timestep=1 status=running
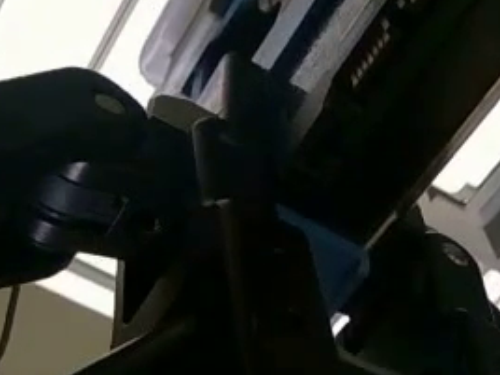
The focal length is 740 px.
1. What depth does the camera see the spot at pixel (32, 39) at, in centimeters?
26
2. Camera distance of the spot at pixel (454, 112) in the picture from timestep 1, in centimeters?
10
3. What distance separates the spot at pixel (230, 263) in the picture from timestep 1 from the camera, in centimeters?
9
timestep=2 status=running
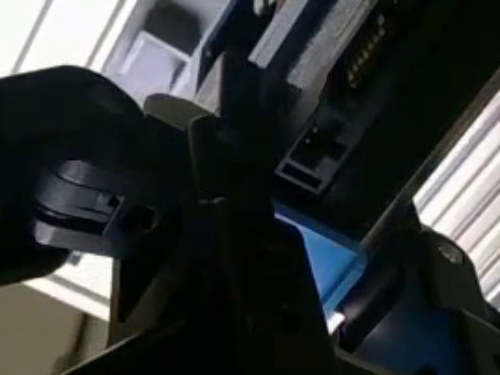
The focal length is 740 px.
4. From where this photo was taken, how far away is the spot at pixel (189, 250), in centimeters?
10
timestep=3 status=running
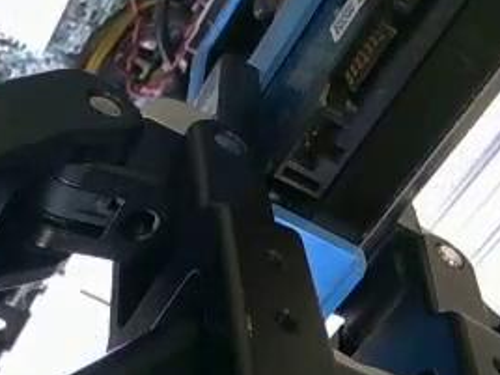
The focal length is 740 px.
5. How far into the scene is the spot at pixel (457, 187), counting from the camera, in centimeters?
45
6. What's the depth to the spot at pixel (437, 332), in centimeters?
10
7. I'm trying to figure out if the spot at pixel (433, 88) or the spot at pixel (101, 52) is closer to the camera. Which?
spot at pixel (433, 88)
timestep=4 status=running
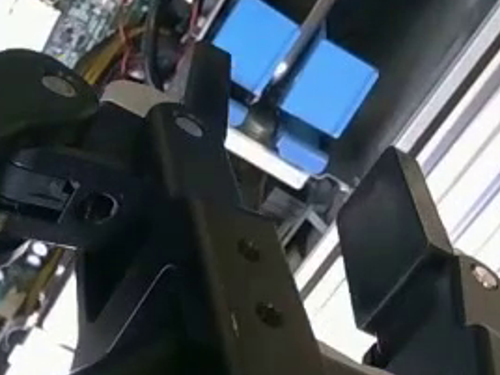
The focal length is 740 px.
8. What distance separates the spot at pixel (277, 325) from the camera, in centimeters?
8
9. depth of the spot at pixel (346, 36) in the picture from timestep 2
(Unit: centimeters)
12
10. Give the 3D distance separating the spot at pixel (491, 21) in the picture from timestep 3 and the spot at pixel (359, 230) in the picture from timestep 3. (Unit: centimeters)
4
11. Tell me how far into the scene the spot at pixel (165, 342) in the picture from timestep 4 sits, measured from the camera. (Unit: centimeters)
8
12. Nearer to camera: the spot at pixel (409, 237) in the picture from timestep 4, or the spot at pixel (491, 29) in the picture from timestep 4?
spot at pixel (409, 237) in the picture from timestep 4
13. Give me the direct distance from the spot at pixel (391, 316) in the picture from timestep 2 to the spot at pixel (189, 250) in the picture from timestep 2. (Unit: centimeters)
4
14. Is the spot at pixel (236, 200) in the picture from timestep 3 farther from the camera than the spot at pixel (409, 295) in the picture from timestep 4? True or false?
false
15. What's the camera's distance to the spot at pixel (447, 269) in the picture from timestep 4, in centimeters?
12
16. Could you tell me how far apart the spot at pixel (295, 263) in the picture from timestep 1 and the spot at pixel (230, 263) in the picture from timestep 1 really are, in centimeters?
1
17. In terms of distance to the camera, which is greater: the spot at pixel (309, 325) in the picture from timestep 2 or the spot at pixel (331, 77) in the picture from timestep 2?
spot at pixel (331, 77) in the picture from timestep 2
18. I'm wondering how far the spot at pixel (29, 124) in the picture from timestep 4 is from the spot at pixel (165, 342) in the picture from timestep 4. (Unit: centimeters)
3
